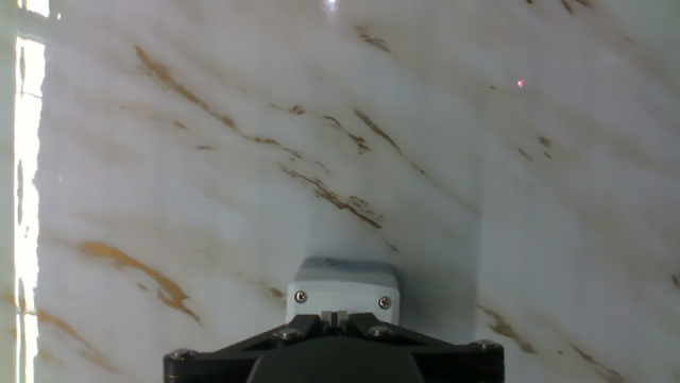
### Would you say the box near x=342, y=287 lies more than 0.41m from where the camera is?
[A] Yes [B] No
B

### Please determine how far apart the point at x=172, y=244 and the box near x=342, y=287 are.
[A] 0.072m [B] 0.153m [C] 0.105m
B

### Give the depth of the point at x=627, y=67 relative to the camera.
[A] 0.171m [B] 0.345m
B

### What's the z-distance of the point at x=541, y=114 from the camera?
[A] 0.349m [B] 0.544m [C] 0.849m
A

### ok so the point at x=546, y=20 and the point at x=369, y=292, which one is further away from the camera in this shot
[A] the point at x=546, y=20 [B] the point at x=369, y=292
A

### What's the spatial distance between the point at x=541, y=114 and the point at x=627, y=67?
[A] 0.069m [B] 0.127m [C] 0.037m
A

